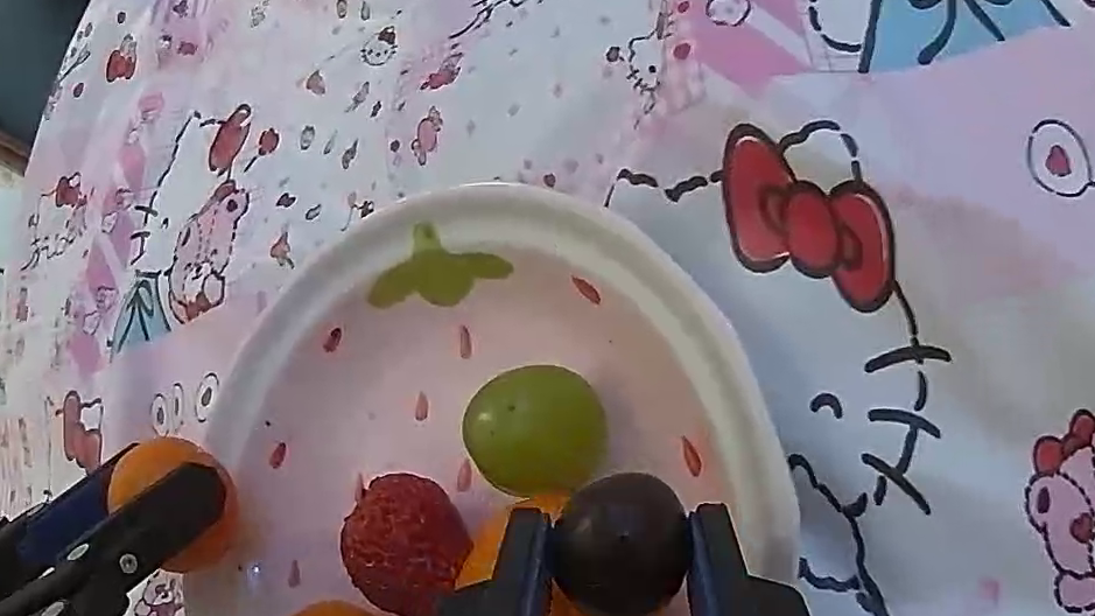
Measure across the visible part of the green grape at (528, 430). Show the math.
Real size ≈ 3.4 cm
Endpoints: (463, 439), (605, 421)
Apparent size = √((605 − 463)² + (439 − 421)²) = 143 px
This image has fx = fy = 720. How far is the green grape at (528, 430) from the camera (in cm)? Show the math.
Distance = focal length × real size ÷ apparent size = 720 × 3.4 ÷ 143 = 17.1 cm
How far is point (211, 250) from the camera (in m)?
0.25
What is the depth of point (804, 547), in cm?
14.3
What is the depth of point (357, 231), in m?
0.21
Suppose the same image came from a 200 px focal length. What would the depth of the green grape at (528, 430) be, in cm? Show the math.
Distance = focal length × real size ÷ apparent size = 200 × 3.4 ÷ 143 = 4.8 cm
